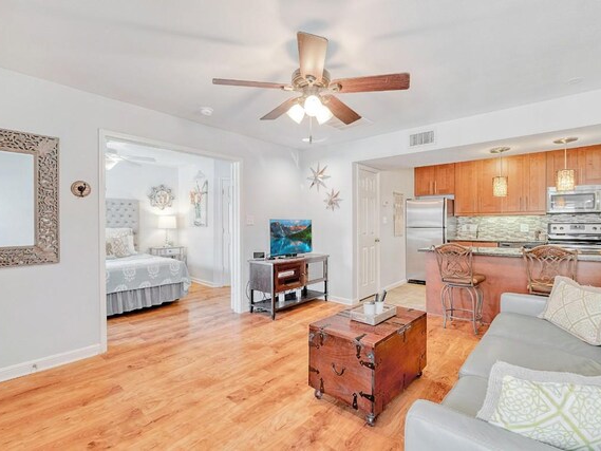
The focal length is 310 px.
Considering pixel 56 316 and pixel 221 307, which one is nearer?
pixel 56 316

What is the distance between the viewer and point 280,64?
2.37m

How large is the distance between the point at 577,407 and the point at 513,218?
5.36 metres

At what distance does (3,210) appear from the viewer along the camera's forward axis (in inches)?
99.6

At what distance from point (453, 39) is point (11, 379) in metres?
4.11

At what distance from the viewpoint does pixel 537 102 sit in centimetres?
307

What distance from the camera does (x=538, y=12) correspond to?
1772 millimetres

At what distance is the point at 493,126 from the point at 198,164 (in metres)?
5.15

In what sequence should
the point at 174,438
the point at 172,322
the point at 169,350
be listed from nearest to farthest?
the point at 174,438, the point at 169,350, the point at 172,322

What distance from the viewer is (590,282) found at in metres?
3.08

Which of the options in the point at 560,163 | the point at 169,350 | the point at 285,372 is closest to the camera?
the point at 285,372

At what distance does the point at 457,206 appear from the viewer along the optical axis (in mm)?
5626

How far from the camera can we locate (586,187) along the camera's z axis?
14.6 feet

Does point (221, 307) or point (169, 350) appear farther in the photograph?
point (221, 307)

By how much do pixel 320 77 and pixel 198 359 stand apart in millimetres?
2525

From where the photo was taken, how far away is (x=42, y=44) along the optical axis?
2.16m

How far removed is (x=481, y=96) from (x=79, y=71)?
3.47 m

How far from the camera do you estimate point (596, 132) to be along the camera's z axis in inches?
120

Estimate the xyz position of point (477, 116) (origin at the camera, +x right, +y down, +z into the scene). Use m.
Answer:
(1.95, -1.20, 3.42)

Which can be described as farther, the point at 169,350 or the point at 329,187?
the point at 329,187

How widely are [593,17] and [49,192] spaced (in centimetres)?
407

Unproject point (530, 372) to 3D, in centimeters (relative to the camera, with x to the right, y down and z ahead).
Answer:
(72, 46, 97)

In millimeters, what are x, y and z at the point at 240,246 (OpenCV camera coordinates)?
(-804, 284, 4235)
